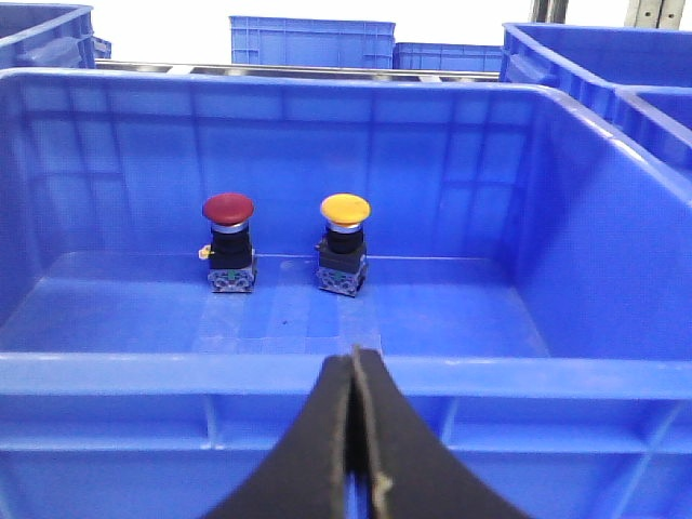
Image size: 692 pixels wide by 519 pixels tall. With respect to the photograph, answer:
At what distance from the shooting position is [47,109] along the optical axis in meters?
0.396

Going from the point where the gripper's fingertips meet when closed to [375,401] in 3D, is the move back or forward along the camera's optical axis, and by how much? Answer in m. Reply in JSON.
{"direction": "back", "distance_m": 0.027}

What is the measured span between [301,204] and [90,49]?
38.4 centimetres

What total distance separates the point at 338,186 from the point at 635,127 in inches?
8.66

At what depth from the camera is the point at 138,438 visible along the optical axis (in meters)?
0.164

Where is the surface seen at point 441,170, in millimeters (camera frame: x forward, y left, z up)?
(432, -74, 64)

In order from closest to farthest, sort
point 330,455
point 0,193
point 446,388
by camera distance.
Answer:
point 330,455 < point 446,388 < point 0,193

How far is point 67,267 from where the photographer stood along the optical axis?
1.441 feet

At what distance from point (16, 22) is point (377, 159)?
51.8 cm

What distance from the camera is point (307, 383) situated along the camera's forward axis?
14.1cm

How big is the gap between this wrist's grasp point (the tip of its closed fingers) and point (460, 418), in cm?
5.7

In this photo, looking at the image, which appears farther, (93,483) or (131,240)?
(131,240)

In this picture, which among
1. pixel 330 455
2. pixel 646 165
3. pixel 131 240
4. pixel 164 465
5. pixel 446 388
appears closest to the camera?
pixel 330 455

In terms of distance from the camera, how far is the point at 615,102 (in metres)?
0.401

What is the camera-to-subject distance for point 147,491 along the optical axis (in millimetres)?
182

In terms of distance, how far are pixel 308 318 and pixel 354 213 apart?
0.087m

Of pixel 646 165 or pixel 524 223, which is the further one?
pixel 524 223

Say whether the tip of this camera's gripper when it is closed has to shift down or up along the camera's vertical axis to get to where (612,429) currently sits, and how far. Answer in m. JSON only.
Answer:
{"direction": "down", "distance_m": 0.024}

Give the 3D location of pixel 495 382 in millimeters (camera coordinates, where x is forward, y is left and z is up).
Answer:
(146, -40, -37)

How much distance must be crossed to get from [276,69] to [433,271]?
0.655 metres

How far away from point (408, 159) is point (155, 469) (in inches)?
12.16

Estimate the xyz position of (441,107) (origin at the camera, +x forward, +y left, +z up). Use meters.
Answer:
(0.406, -0.070, 0.108)

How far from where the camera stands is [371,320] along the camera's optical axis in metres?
0.402

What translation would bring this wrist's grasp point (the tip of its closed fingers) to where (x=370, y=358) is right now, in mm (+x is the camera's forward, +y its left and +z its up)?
(-8, -3, 9)

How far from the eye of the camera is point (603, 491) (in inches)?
7.30

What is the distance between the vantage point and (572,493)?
0.189m

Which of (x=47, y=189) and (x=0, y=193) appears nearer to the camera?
(x=0, y=193)
